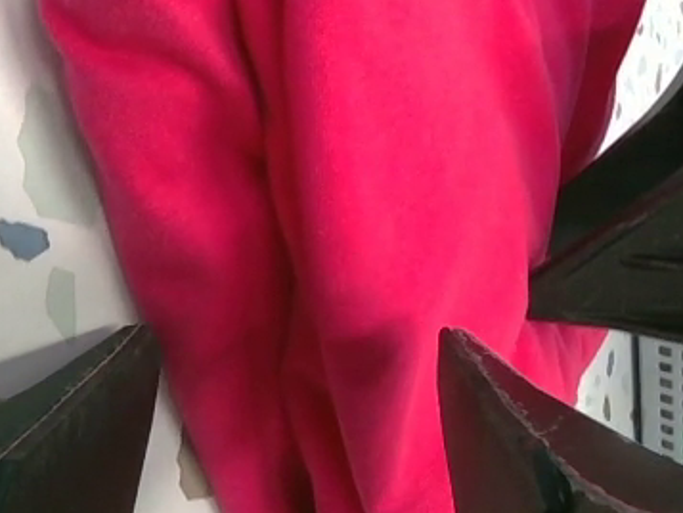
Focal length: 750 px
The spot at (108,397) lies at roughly 119 mm from the camera.
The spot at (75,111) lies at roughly 133 mm from the camera.
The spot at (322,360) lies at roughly 160 mm from the camera.
